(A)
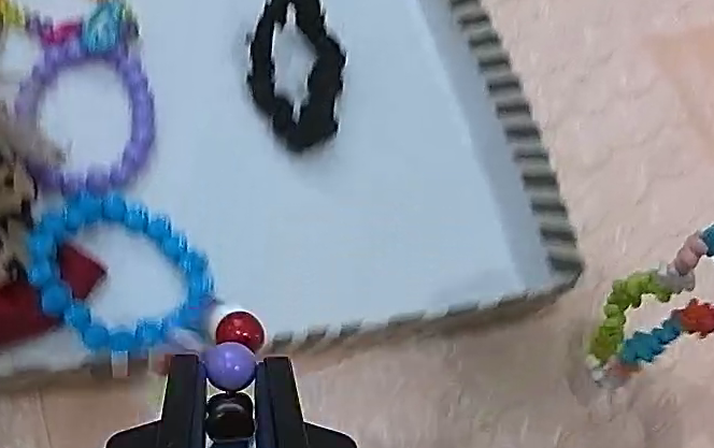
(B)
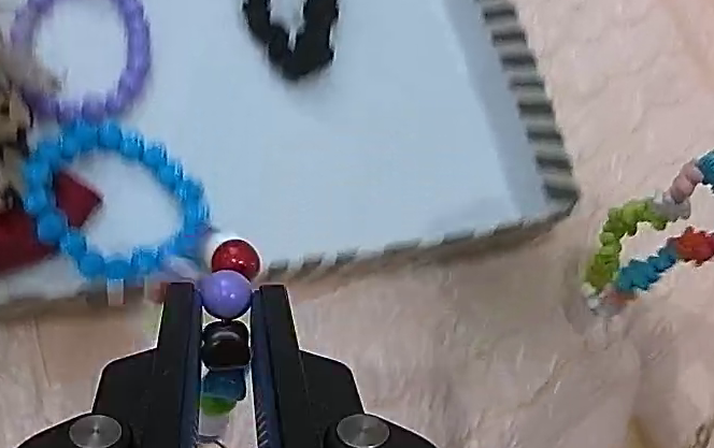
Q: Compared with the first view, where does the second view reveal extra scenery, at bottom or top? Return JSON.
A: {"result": "bottom"}
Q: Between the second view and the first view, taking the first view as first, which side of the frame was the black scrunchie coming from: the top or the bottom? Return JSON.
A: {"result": "the bottom"}
